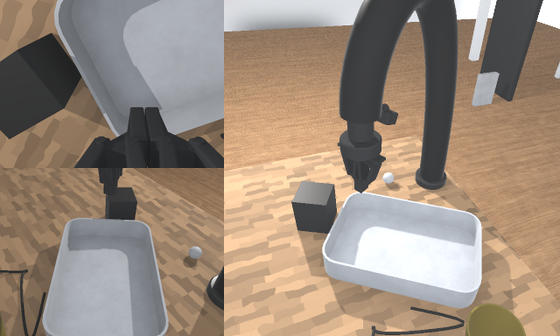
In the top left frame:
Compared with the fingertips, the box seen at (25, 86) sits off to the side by 11 cm to the left.
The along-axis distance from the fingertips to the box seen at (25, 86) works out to 7 cm.
